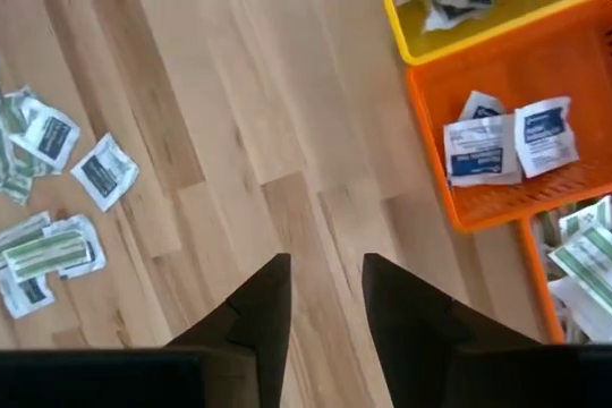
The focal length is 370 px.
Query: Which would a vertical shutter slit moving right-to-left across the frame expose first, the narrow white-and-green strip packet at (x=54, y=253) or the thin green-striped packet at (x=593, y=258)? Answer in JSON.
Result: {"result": "the thin green-striped packet"}
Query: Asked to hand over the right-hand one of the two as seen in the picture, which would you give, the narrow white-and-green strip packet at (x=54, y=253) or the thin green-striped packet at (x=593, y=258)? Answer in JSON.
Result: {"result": "the thin green-striped packet"}
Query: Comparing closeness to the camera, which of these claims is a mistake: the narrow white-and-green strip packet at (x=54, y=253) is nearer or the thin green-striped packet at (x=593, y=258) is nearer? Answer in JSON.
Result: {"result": "the narrow white-and-green strip packet is nearer"}
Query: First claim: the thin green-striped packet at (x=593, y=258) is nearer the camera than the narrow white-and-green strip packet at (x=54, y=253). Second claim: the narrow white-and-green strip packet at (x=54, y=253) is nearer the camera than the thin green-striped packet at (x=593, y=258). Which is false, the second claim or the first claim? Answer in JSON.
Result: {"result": "the second claim"}
